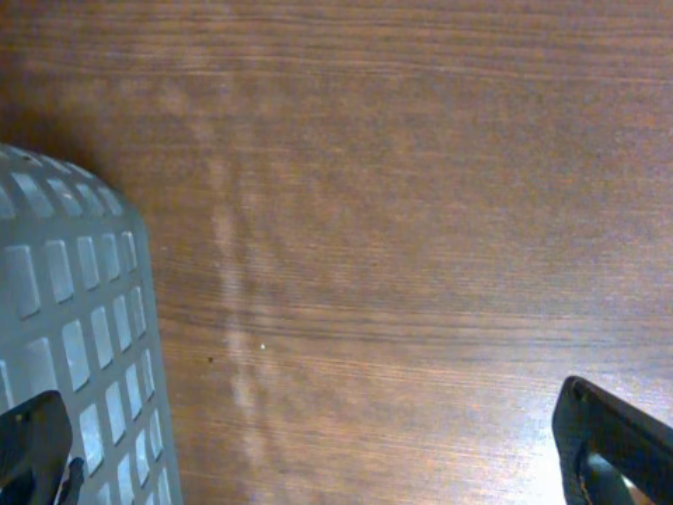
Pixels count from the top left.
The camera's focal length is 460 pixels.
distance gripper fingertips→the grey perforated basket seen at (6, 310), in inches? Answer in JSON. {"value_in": 4.4}
